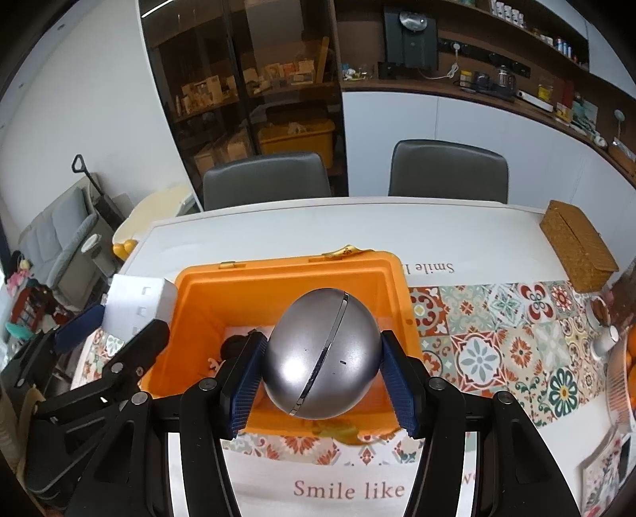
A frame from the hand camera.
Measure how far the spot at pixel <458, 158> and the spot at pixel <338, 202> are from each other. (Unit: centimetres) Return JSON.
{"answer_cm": 36.7}
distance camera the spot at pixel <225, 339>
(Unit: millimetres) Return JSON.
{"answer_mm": 382}
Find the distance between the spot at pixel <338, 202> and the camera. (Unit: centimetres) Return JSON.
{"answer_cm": 61.6}
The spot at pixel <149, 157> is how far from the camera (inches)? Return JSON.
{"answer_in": 50.8}
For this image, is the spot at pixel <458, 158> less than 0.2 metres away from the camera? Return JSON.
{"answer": false}
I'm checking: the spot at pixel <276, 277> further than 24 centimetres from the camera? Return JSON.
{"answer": true}
